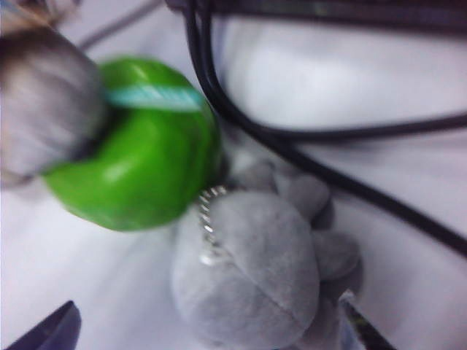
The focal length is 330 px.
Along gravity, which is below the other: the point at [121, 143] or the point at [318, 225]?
The point at [318, 225]

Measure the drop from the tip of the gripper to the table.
68 millimeters

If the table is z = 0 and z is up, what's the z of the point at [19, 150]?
97 millimeters

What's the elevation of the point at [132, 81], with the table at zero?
67 millimeters

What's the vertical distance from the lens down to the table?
161 millimeters

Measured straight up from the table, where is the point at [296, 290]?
43 millimeters

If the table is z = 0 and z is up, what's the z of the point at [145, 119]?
68 millimeters

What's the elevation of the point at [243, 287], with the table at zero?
54 millimeters

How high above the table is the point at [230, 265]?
56 millimeters

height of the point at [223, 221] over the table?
52 millimeters

